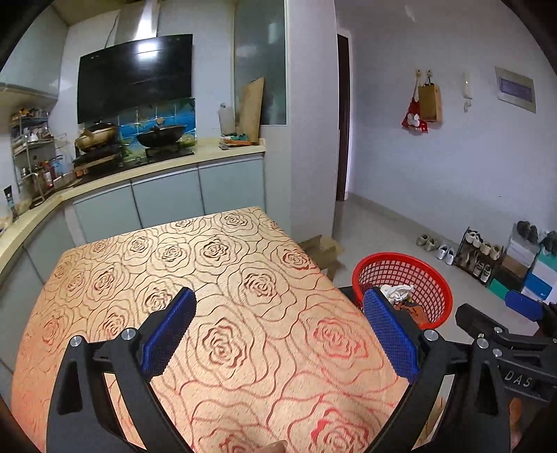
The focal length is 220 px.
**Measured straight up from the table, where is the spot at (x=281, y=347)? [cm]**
Its height is 0.0 centimetres.

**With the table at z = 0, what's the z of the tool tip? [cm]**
The drop is 15.0 centimetres.

